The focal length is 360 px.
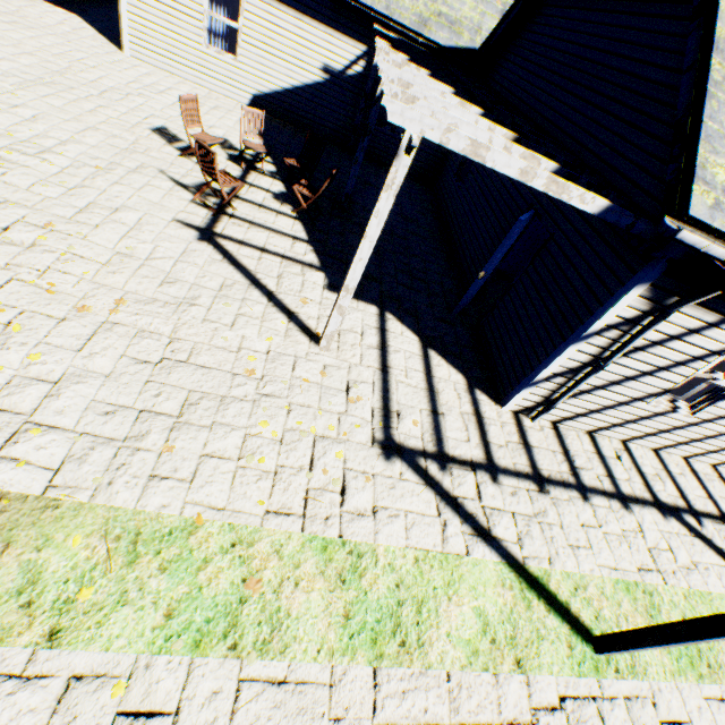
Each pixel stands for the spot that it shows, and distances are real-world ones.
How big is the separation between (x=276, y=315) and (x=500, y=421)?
3927 mm

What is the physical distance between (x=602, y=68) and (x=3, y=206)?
9311 mm

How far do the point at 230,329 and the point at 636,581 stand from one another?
6372mm

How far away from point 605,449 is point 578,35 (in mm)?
7635

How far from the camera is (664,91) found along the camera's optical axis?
464 cm

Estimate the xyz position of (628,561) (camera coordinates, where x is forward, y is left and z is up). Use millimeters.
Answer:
(4902, -3592, -2689)

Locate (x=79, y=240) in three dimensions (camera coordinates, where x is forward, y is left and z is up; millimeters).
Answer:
(5152, 4017, 1731)

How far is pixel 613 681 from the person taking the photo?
378 centimetres

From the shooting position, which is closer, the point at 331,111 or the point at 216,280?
the point at 216,280

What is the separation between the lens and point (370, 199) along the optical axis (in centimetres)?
1004

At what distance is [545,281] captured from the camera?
5.86 meters

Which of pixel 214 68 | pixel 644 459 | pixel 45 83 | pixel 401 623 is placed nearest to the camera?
pixel 401 623

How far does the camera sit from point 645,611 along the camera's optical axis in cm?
449

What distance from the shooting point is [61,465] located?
328 centimetres

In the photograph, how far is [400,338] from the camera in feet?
20.9

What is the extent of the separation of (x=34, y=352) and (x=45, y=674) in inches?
116

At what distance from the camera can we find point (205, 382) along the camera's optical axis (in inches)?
172

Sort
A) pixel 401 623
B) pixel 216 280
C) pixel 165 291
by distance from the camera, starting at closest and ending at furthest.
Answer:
pixel 401 623
pixel 165 291
pixel 216 280

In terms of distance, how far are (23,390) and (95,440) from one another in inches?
35.4

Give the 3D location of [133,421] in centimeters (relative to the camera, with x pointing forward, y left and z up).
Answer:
(376, 238, -62)

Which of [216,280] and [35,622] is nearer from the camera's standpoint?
[35,622]

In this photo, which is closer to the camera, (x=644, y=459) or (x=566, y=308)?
(x=566, y=308)

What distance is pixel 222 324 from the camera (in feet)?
16.7
